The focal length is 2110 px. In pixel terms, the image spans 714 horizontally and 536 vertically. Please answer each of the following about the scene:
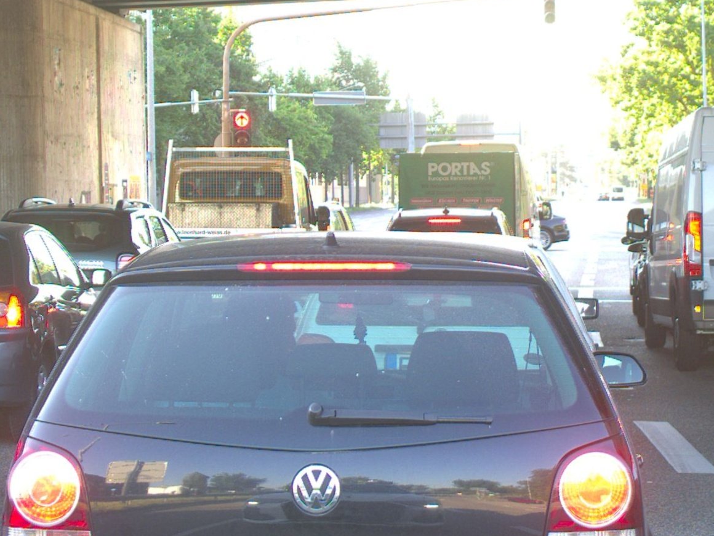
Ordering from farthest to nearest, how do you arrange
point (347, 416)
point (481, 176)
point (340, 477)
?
point (481, 176) > point (347, 416) > point (340, 477)

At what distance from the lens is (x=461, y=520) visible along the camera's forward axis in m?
4.66

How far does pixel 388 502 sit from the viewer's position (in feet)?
15.3

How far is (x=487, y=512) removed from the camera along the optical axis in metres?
4.68

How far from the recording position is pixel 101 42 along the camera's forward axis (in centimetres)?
3370

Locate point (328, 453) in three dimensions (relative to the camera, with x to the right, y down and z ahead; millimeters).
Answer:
(-62, 412, 4721)

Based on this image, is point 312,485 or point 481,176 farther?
point 481,176

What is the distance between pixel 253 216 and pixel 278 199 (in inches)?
40.9

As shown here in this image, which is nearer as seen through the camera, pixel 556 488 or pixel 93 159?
pixel 556 488

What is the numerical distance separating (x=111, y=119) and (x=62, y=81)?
324cm

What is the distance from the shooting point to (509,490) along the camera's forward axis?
4.80 meters

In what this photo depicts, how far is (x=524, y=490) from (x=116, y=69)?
100ft

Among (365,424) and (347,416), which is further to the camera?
(347,416)

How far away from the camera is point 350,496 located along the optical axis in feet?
15.3

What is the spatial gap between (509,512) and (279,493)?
0.52 meters

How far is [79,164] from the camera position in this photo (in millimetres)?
32146

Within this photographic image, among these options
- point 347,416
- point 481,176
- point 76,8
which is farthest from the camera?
point 76,8

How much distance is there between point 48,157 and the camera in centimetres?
3071

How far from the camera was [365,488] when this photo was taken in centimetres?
464

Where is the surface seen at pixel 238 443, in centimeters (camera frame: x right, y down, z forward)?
(-26, 38, 468)

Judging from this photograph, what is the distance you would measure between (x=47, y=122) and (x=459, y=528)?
26553 millimetres

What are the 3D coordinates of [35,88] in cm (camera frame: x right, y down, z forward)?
(-465, -258, 3055)

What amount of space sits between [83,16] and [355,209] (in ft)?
24.2
